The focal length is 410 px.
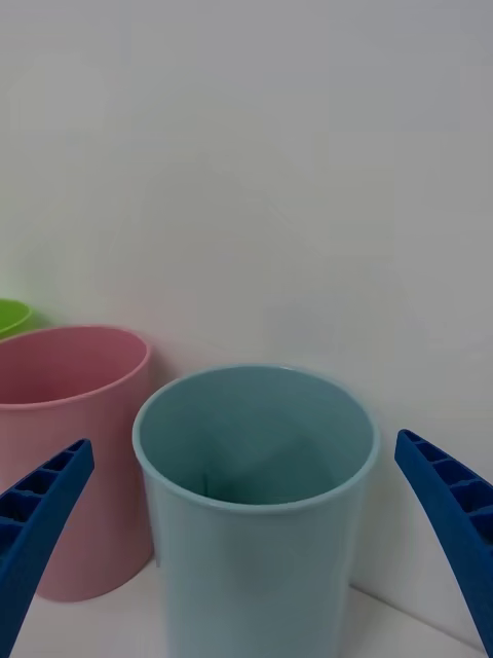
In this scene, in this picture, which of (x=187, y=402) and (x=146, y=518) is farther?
(x=146, y=518)

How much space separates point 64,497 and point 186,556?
155 mm

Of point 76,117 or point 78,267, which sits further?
point 78,267

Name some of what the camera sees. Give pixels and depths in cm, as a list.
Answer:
- pink bin (72, 432): 31.1 cm

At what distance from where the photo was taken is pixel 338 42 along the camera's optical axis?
26.1 centimetres

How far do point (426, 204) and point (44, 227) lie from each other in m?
0.404

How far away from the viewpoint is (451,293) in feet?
0.887

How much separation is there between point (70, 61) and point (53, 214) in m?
0.152

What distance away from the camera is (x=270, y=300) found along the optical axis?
0.342m

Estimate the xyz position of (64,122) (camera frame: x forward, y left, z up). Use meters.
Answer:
(0.399, 0.178, 0.209)

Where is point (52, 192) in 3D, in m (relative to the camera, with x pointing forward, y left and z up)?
(0.438, 0.207, 0.152)

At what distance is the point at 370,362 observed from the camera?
31.4cm

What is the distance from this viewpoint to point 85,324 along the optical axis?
48.1 cm

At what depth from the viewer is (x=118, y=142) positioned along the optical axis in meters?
0.373

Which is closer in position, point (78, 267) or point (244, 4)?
point (244, 4)

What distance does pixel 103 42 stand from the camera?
34.8cm

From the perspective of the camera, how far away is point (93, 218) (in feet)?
1.374

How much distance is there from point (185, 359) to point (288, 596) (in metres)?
0.235
